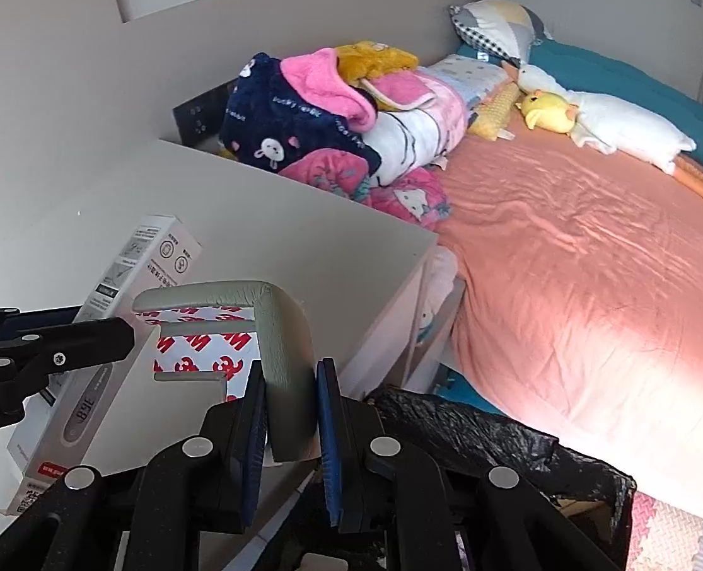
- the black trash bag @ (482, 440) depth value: 14 in
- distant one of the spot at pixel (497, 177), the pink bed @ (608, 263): The spot at pixel (497, 177)
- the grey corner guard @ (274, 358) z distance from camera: 4 in
